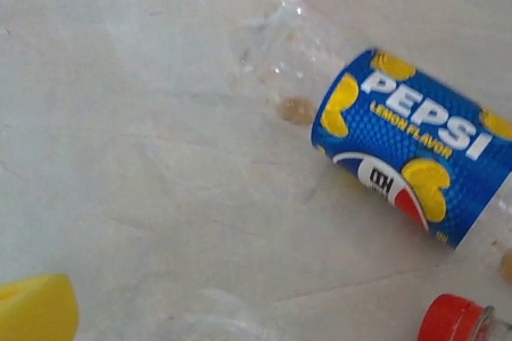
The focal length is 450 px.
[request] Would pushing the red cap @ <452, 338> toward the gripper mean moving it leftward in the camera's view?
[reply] yes
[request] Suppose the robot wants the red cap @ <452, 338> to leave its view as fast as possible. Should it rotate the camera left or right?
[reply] left
